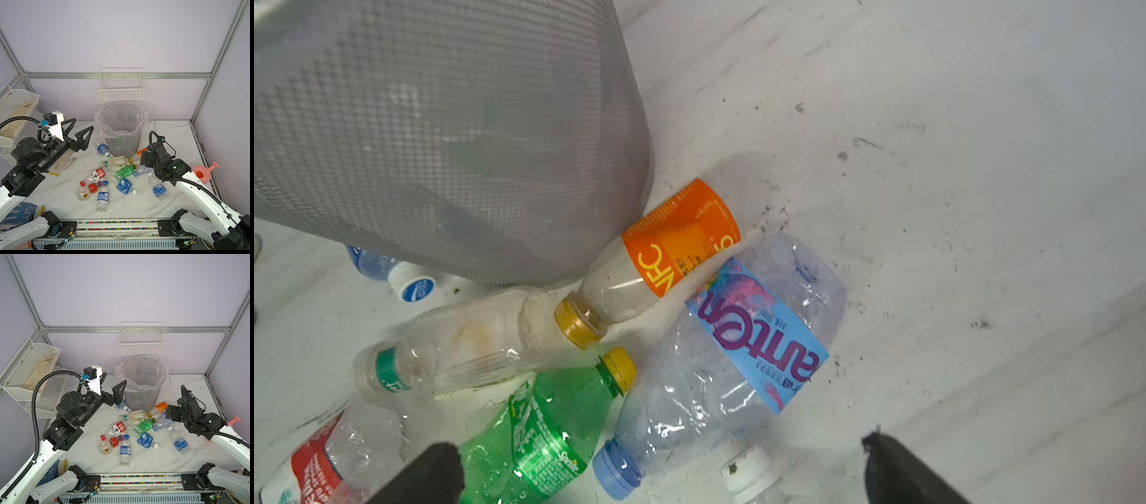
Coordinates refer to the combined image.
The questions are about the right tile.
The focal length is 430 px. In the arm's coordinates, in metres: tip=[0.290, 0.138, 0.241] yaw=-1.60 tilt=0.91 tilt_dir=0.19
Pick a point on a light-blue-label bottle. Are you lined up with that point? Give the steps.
Light-blue-label bottle: pixel (754, 335)
Going straight down, the gripper lands at: (733, 432)
Error right in the picture ≈ 0.018 m
Error up in the picture ≈ 0.051 m
Picture right, in the arm's axes = (cos(yaw), sin(yaw)) = (cos(-1.60), sin(-1.60)) = (-0.029, -1.000)
Picture up, in the arm's axes = (-sin(yaw), cos(yaw)) = (1.000, -0.029)
Move = error right · picture right + error up · picture up = 0.018 · (-0.029, -1.000) + 0.051 · (1.000, -0.029) = (0.050, -0.019) m
Goal = tip + move = (0.290, 0.138) + (0.050, -0.019) = (0.340, 0.119) m
Length of the move = √(0.050² + (-0.019)²) = 0.053 m
Lined up (within 0.02 m)? 0.053 ≥ 0.02, so no
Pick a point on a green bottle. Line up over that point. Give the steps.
Green bottle: pixel (543, 442)
Going straight down, the gripper lands at: (733, 432)
Error right in the picture ≈ -0.119 m
Error up in the picture ≈ -0.005 m
Picture right, in the arm's axes = (cos(yaw), sin(yaw)) = (cos(-1.60), sin(-1.60)) = (-0.029, -1.000)
Picture up, in the arm's axes = (-sin(yaw), cos(yaw)) = (1.000, -0.029)
Move = error right · picture right + error up · picture up = -0.119 · (-0.029, -1.000) + (-0.005) · (1.000, -0.029) = (-0.002, 0.119) m
Goal = tip + move = (0.290, 0.138) + (-0.002, 0.119) = (0.288, 0.257) m
Length of the move = √((-0.002)² + 0.119²) = 0.119 m
Lined up to begin with (within 0.02 m)? 0.119 ≥ 0.02, so no
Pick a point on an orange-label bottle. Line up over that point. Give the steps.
Orange-label bottle: pixel (668, 250)
Going straight down, the gripper lands at: (733, 432)
Error right in the picture ≈ -0.035 m
Error up in the picture ≈ 0.107 m
Picture right, in the arm's axes = (cos(yaw), sin(yaw)) = (cos(-1.60), sin(-1.60)) = (-0.029, -1.000)
Picture up, in the arm's axes = (-sin(yaw), cos(yaw)) = (1.000, -0.029)
Move = error right · picture right + error up · picture up = -0.035 · (-0.029, -1.000) + 0.107 · (1.000, -0.029) = (0.108, 0.032) m
Goal = tip + move = (0.290, 0.138) + (0.108, 0.032) = (0.398, 0.170) m
Length of the move = √(0.108² + 0.032²) = 0.113 m
Lined up to begin with (within 0.02 m)? 0.113 ≥ 0.02, so no
